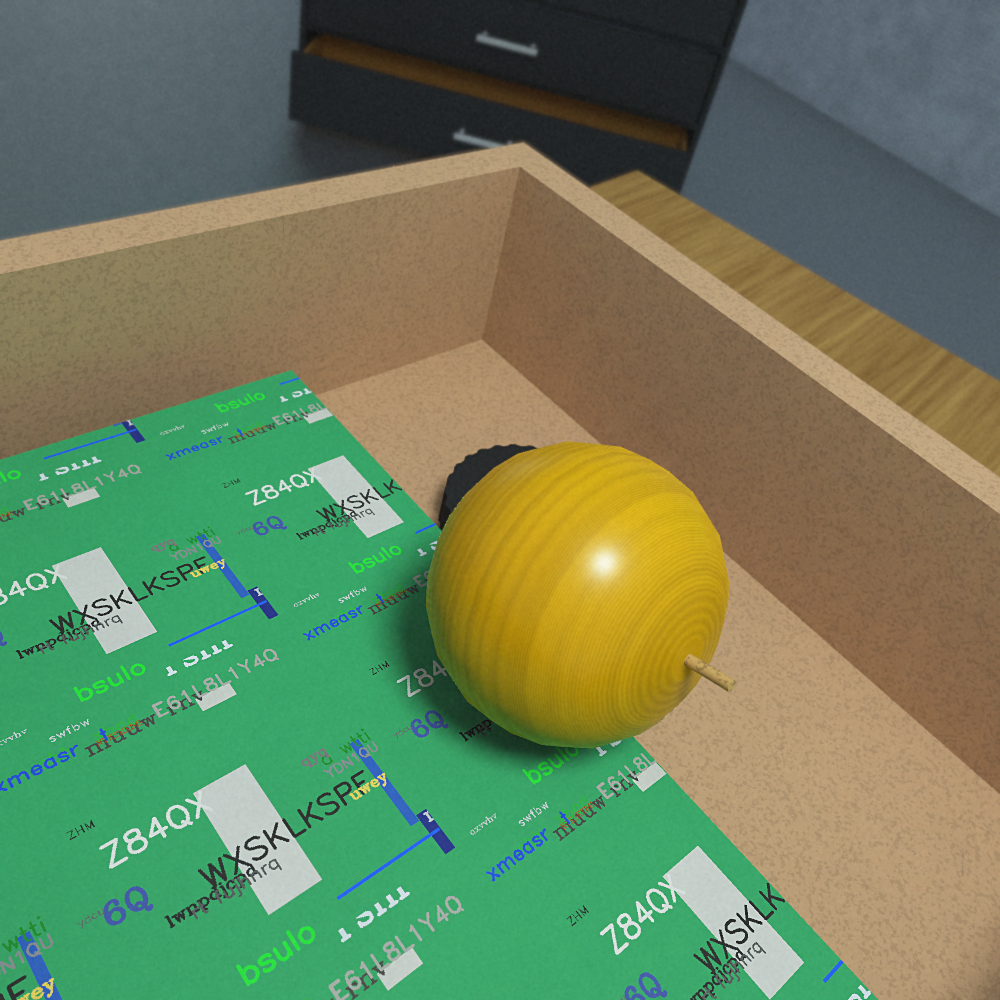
Question: What depth does the camera see point [597, 654] at, in meters?
Answer: 0.168 meters

Question: Tell me the distance from the camera to point [808, 908]. Answer in meters.
Answer: 0.228 meters

Question: Can you see whether point [312, 717] or point [561, 203] is farther from the camera?
Answer: point [561, 203]

